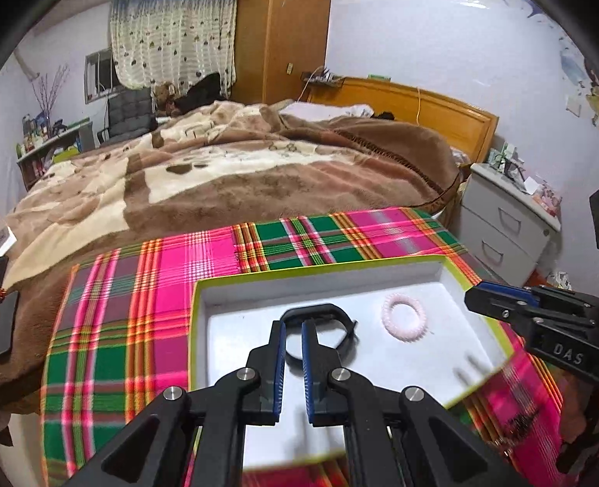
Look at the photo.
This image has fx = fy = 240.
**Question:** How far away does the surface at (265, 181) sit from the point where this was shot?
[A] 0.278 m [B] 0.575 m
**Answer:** [B] 0.575 m

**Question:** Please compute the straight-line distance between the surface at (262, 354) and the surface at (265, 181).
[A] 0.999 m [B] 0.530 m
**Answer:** [B] 0.530 m

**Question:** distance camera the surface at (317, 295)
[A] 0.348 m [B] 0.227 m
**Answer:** [B] 0.227 m

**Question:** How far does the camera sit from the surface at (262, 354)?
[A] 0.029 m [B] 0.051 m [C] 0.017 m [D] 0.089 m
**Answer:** [D] 0.089 m

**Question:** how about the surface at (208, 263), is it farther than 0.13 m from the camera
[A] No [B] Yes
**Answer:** [B] Yes

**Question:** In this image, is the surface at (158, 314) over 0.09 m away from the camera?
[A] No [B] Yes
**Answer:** [B] Yes

